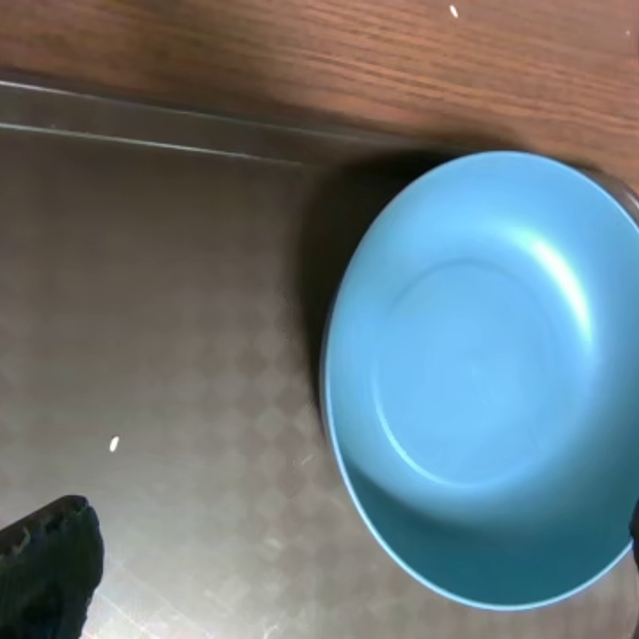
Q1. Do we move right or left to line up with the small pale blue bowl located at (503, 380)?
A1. It's right for the small pale blue bowl located at (503, 380).

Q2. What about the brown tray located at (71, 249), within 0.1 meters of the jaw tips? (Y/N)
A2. N

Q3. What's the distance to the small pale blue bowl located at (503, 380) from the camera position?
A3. I'd estimate 0.308 meters.

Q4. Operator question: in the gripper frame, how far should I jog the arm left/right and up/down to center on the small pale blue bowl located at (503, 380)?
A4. The in-plane displacement from the gripper axis to the small pale blue bowl located at (503, 380) amounts to 0.075 meters to the right and 0.092 meters down.

